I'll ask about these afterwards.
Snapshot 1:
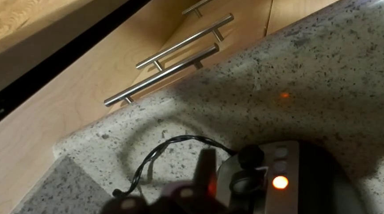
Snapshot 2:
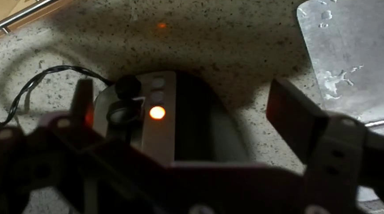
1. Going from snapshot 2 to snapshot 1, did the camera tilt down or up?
Up.
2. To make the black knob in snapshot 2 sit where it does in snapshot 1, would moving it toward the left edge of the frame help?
No.
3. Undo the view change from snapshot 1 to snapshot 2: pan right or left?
Left.
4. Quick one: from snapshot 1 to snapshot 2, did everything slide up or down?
Up.
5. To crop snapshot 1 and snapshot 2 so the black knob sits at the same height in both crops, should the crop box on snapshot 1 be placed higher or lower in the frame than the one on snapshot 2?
Lower.
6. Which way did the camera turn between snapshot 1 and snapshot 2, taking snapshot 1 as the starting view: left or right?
Right.
